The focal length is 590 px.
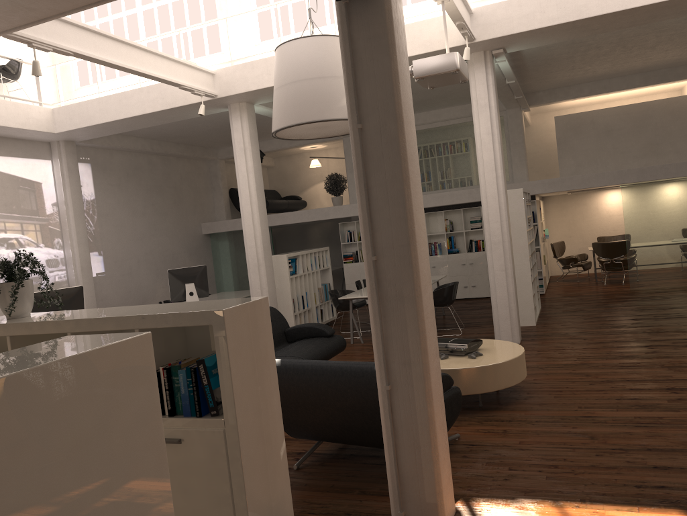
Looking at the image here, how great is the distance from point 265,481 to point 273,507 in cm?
20

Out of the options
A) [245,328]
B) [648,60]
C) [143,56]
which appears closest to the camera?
[245,328]

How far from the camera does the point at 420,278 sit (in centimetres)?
425

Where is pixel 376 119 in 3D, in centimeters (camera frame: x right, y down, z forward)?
(23, -98, 423)

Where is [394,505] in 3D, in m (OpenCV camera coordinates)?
(0.38, 1.84, 4.43)

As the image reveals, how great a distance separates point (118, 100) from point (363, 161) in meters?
9.28

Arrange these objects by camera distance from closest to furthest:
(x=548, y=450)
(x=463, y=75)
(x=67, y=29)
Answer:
(x=548, y=450) → (x=463, y=75) → (x=67, y=29)

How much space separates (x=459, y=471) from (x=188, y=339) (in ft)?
9.32

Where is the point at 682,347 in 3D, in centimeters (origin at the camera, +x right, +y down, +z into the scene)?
(505, 132, 885)

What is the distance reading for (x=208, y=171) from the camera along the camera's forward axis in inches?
765

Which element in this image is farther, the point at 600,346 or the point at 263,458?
the point at 600,346

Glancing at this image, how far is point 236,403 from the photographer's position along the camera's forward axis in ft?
11.4

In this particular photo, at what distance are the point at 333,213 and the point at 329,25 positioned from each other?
6542mm

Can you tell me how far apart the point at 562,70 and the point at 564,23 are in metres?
4.89

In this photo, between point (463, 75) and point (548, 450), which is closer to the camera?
point (548, 450)

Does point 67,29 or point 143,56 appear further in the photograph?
point 143,56

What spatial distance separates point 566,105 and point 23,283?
17.6m

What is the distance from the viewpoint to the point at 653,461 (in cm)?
517

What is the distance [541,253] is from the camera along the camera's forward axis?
15.8 meters

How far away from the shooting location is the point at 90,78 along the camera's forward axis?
44.5 feet

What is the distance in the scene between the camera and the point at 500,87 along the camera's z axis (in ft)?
42.9

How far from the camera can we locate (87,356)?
8.08ft

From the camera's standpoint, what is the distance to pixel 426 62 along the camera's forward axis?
7.09m
